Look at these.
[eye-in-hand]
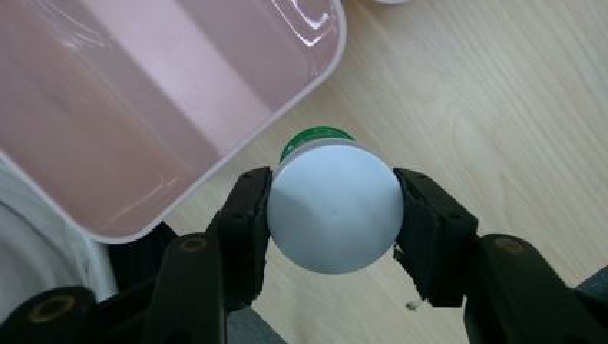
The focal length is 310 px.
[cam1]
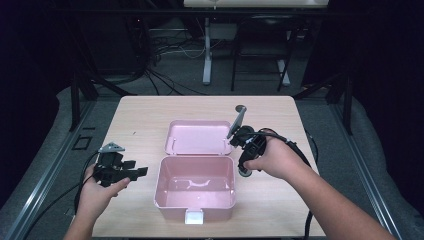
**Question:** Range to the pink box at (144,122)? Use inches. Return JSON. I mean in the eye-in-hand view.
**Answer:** {"value_in": 10.2}

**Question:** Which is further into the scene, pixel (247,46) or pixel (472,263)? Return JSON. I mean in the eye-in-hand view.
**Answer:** {"value": "pixel (247,46)"}

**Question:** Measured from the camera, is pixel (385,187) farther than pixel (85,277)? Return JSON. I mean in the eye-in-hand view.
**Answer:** {"value": false}

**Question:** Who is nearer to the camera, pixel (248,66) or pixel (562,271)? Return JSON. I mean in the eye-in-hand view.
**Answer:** {"value": "pixel (248,66)"}

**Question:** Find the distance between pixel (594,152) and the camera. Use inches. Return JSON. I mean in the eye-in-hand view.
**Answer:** {"value_in": 10.9}

